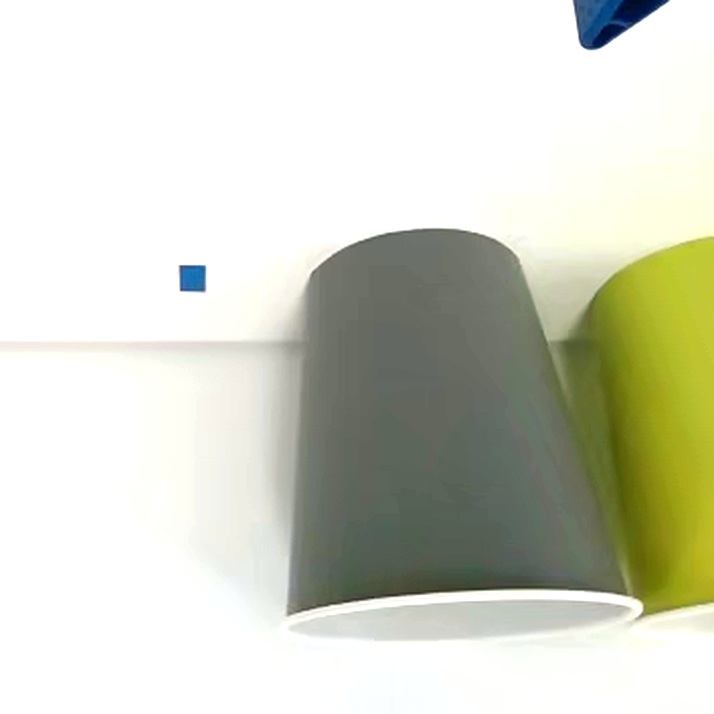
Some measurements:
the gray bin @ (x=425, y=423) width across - 0.170 meters
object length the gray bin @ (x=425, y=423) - 0.281 meters
